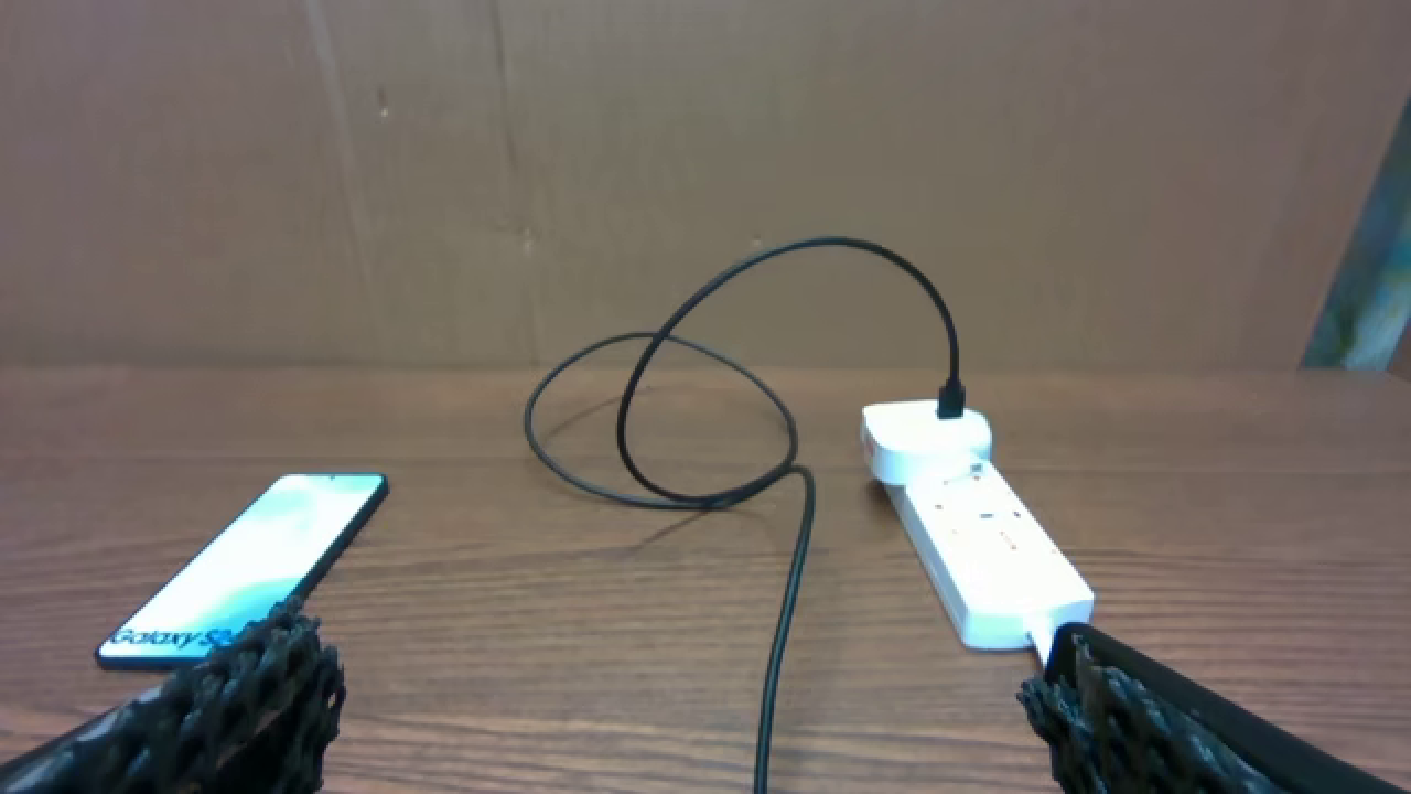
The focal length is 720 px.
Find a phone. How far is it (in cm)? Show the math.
Location: (267, 559)
Edges: (149, 669), (357, 475)
Apparent span = sqrt((357 - 149)^2 + (669 - 475)^2) = 284 px
Real span ≈ 15.5 cm
Distance = focal length * real span / apparent span = 720 * 15.5 / 284 = 39.3 cm
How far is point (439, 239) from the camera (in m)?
0.601
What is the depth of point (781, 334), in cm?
62.0
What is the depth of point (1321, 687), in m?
0.306
